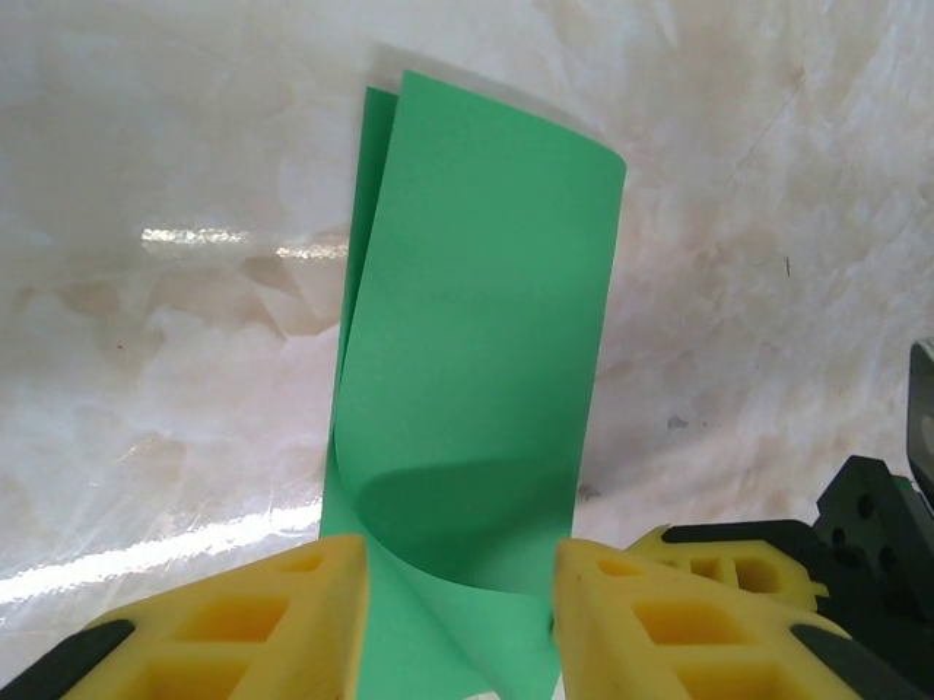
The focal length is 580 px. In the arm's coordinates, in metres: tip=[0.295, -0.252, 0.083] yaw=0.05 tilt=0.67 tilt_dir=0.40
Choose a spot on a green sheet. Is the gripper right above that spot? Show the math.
Green sheet: pixel (488, 204)
Spot straight below the gripper: (300, 433)
Gap right in the image ~ 0.057 m
Gap up in the image ~ 0.058 m
Image right, in the arm's axes = (cos(yaw), sin(yaw)) = (cos(0.05), sin(0.05)) = (0.999, 0.050)
Image up, in the arm's axes = (-sin(yaw), cos(yaw)) = (-0.050, 0.999)
Move = gap right * image right + gap up * image up = 0.057 * (0.999, 0.050) + 0.058 * (-0.050, 0.999) = (0.054, 0.061) m
New position = tip + move = (0.295, -0.252) + (0.054, 0.061) = (0.349, -0.191) m
Length of the move = sqrt(0.054**2 + 0.061**2) = 0.081 m
Lined up (within 0.02 m)? 0.081 >= 0.02, so no
